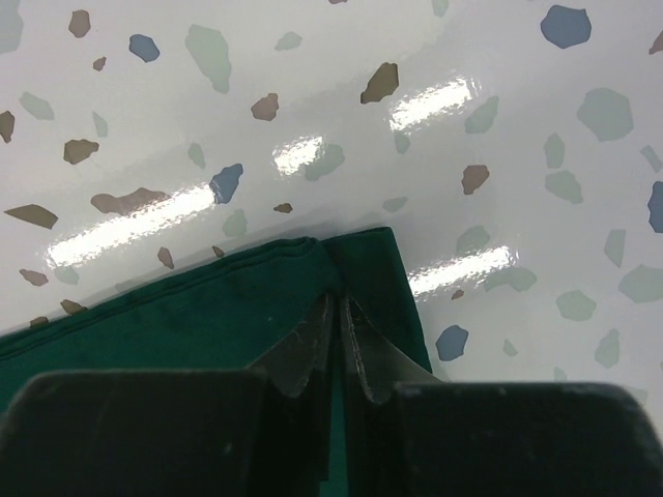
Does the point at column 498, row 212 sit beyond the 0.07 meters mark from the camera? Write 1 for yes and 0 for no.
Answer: 1
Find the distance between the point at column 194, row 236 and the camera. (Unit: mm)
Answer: 148
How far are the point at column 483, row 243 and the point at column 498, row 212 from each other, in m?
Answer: 0.012
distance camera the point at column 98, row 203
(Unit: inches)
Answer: 5.7
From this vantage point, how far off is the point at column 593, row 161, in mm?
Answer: 139
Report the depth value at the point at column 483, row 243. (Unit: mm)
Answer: 148
